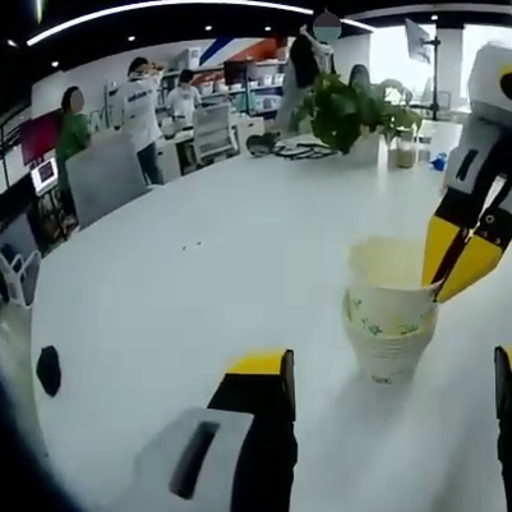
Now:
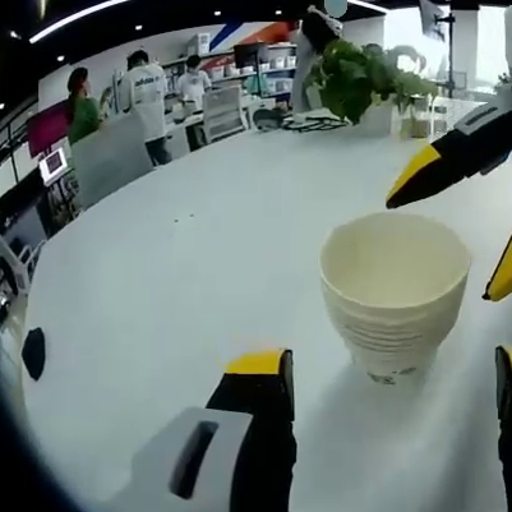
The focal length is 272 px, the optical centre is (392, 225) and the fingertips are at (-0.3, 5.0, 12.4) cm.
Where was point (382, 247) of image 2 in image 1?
[386, 265]
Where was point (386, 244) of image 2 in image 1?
[389, 263]
